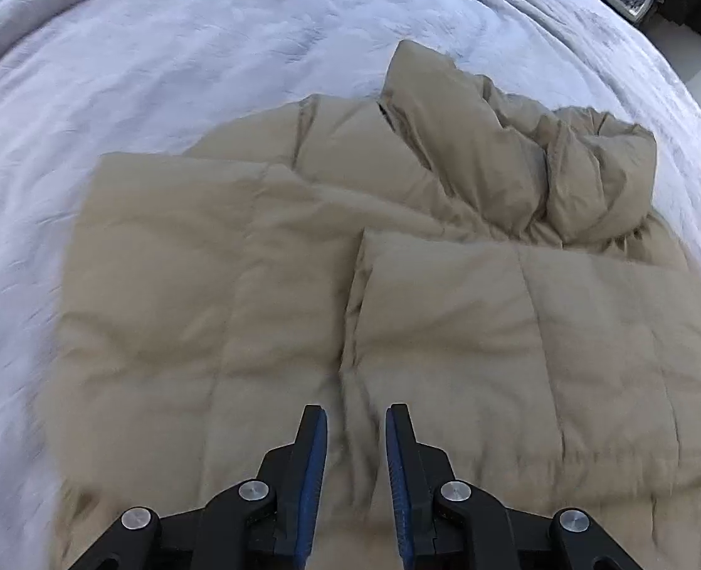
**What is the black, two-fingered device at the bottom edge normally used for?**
It is a gripper, used for grasping and moving objects.

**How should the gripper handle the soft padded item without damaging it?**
Pinch a fold of the fabric gently and lift slowly so it doesn't snag or tear.

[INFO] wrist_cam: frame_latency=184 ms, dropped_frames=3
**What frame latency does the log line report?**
184 ms

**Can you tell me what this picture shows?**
A folded beige padded garment lies on a soft white cloth surface, with the two black and blue fingers of a gripper reaching in from the bottom.

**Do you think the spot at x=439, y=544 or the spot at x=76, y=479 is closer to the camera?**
spot at x=439, y=544

